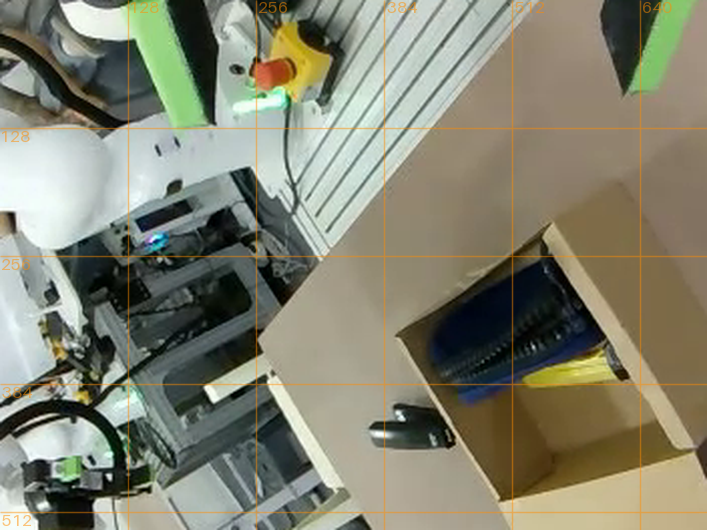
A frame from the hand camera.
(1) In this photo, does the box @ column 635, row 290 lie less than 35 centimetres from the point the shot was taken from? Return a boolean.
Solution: False
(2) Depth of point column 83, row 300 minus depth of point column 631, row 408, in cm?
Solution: 204.0
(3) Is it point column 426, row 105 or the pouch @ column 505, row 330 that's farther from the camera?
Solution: point column 426, row 105
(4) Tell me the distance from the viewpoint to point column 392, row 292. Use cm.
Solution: 78.4
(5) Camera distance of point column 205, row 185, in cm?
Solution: 302.3
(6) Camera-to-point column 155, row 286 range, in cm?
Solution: 274.1
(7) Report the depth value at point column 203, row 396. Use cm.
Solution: 265.5
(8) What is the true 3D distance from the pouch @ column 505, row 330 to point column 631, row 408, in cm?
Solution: 14.5
